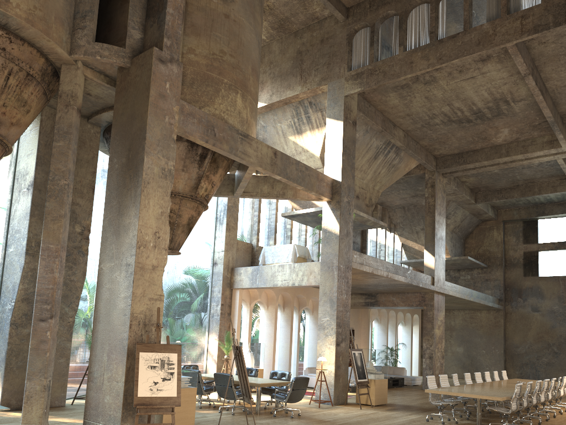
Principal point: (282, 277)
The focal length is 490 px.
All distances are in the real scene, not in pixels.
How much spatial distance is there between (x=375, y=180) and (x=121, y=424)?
14.4m

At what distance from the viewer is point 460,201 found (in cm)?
2387

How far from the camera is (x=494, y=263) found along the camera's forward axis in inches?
1053

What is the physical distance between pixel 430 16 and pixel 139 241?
10.0 metres

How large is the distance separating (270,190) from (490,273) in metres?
17.6

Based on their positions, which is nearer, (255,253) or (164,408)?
(164,408)

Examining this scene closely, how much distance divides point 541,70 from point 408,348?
656 inches

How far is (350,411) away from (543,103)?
1038cm

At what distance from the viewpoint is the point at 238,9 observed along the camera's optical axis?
11256 millimetres

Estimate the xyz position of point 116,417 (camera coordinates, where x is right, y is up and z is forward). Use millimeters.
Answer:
(-2577, -2151, 7511)

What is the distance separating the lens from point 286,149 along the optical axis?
16934mm

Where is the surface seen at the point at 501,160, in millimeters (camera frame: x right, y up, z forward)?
(8277, 4465, 18391)

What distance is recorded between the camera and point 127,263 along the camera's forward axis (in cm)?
785

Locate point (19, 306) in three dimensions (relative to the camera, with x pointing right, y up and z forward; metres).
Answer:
(-5.38, -0.57, 9.91)

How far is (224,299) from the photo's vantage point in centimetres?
1636

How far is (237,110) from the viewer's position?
1110 centimetres

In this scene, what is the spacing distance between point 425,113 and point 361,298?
8.23 m

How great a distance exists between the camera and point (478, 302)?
75.3 feet

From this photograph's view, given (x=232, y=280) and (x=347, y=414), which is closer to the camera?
(x=347, y=414)

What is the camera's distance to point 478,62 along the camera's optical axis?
13.1 metres

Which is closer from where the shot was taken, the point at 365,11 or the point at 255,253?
the point at 365,11

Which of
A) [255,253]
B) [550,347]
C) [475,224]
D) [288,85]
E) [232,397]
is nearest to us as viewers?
[232,397]

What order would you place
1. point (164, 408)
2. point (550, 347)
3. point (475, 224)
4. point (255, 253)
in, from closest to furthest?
1. point (164, 408)
2. point (255, 253)
3. point (550, 347)
4. point (475, 224)
